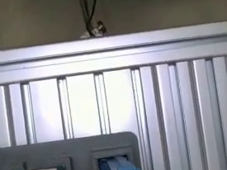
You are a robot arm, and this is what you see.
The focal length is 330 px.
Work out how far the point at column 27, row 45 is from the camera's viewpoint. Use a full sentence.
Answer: From where the picture was taken, the point at column 27, row 45 is about 1203 millimetres away.
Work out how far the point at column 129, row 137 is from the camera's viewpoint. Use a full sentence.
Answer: From where the picture was taken, the point at column 129, row 137 is about 331 millimetres away.
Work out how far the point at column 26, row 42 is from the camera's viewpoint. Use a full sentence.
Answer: From where the picture was taken, the point at column 26, row 42 is about 1202 millimetres away.
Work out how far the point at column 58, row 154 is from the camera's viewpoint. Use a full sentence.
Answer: From where the picture was taken, the point at column 58, row 154 is about 326 millimetres away.
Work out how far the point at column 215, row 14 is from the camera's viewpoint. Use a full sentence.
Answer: From where the picture was taken, the point at column 215, row 14 is about 1218 millimetres away.
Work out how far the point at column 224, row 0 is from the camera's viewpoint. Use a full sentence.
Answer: From where the picture was taken, the point at column 224, row 0 is about 1228 millimetres away.
